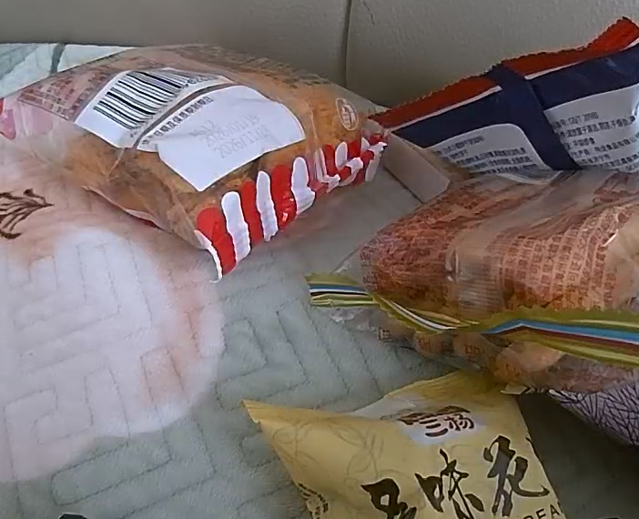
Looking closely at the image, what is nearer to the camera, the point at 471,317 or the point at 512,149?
the point at 471,317

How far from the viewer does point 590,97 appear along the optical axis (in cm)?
13.0

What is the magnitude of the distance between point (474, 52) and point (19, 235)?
0.178m

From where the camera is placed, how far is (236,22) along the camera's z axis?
231 mm

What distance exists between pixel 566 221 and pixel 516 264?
0.018 meters

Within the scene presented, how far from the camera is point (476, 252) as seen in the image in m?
0.122

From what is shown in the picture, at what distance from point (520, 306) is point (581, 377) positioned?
0.020 meters

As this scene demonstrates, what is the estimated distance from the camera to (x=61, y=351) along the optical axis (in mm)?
142

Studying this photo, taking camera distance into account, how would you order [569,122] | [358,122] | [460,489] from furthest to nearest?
1. [358,122]
2. [569,122]
3. [460,489]

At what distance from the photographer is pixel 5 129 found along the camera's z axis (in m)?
0.182

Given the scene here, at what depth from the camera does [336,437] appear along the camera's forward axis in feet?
0.363

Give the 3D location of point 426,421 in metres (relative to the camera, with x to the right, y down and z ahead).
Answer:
(0.023, 0.034, 0.114)

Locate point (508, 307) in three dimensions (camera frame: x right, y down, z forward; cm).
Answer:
(4.0, 0.9, 11.5)

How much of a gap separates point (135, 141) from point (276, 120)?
1.61 inches

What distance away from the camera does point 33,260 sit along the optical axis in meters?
0.165

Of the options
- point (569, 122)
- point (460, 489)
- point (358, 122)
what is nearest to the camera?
point (460, 489)

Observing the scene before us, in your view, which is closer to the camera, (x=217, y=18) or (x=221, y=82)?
(x=221, y=82)

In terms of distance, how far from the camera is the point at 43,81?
17.9cm

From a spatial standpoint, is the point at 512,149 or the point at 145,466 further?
the point at 512,149

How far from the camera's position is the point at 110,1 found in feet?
0.794

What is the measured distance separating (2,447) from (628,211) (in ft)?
0.527

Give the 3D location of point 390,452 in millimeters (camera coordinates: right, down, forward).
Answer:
(14, 38, 106)
